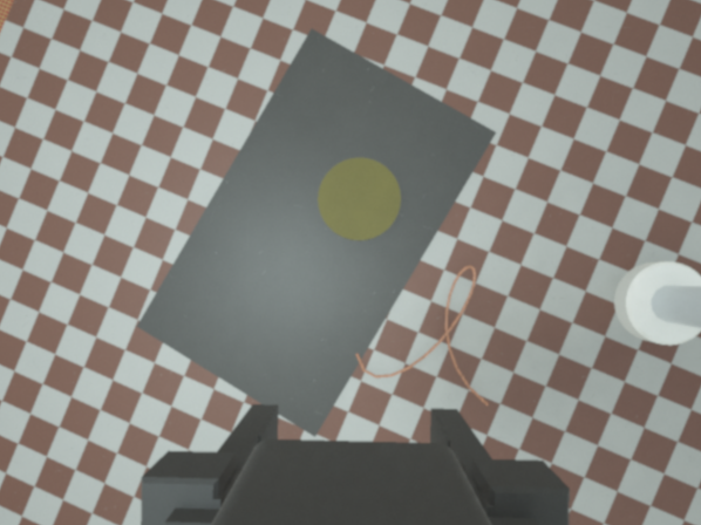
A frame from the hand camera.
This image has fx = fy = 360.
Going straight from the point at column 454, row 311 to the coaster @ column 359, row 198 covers 17.1cm.
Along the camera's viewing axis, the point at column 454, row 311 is 42.0cm out.
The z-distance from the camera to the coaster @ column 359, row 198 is 42.3cm.
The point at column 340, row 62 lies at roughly 43.3cm from the camera.
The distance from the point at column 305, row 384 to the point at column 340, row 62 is 38.2cm.
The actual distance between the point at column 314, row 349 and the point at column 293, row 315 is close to 4.7cm.
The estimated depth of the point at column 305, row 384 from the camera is 42.3cm.
